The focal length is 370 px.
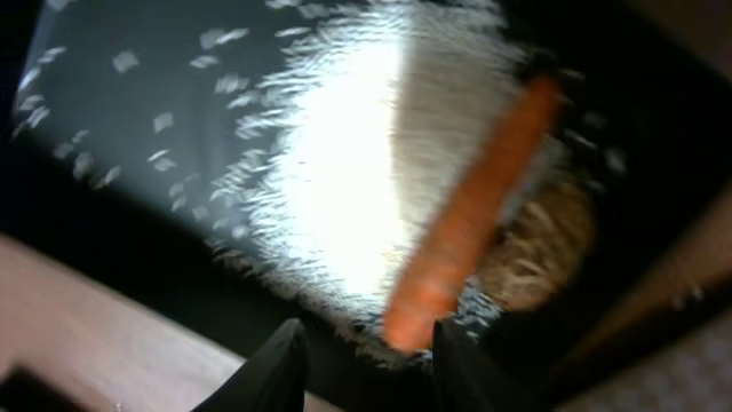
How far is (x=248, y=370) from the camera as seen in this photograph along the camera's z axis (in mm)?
67

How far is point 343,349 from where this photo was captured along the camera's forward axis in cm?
19.3

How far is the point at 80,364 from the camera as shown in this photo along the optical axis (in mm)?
211

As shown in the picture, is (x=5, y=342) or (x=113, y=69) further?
(x=5, y=342)

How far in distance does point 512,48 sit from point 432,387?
0.563 ft

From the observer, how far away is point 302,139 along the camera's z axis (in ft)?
0.547

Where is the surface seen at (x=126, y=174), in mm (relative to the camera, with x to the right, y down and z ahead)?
(-114, -15, 173)

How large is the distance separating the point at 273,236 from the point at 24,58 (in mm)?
130

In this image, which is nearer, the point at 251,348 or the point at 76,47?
the point at 76,47

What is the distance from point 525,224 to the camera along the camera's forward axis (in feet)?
0.546

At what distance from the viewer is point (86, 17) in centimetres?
15.3

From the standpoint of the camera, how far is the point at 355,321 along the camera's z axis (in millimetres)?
194

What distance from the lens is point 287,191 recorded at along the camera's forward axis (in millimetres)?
174

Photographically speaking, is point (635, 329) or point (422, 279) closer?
point (422, 279)

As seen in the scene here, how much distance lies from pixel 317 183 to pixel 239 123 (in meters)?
0.044

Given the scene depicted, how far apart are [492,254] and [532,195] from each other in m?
0.033

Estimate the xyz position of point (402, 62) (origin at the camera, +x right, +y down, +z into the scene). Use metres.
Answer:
(0.014, -0.061, 0.156)

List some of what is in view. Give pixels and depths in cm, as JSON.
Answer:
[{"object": "orange carrot stick", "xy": [469, 206], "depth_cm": 16.8}]
